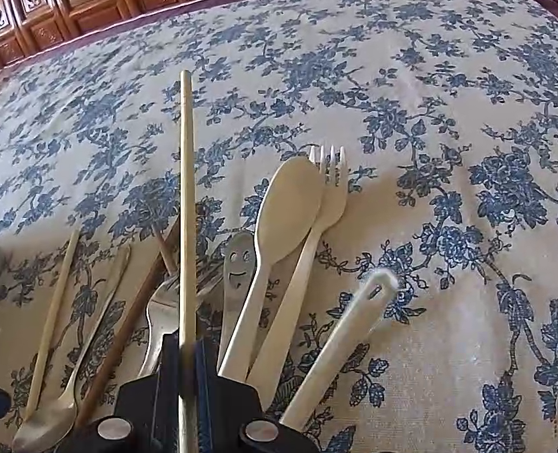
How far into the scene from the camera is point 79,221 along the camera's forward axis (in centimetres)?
27.0

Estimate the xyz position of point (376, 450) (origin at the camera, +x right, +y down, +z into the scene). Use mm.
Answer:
(41, 84, 138)

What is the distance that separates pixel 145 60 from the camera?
476 mm

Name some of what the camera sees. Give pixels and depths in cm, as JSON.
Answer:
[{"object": "tablecloth", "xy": [522, 198], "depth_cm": 20.8}, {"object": "pale wooden chopstick", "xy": [187, 212], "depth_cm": 16.1}, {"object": "white plastic spoon", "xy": [289, 212], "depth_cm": 21.3}]

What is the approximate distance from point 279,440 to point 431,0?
53.4 cm

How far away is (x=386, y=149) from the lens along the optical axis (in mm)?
258

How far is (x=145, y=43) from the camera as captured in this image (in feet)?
1.737

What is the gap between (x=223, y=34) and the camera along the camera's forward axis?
473 millimetres

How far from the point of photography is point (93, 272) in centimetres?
23.0

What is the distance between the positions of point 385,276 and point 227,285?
0.079 metres

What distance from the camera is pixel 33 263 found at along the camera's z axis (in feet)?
0.822

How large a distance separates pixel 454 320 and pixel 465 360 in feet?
0.066

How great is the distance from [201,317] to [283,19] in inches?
16.15

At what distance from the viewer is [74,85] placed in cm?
48.8

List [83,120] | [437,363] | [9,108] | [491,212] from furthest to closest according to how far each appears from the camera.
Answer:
[9,108] → [83,120] → [491,212] → [437,363]

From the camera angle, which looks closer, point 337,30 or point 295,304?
point 295,304

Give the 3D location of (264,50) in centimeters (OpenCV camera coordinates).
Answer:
(-0.9, -18.4, 40.6)

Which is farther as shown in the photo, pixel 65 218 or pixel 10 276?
pixel 65 218
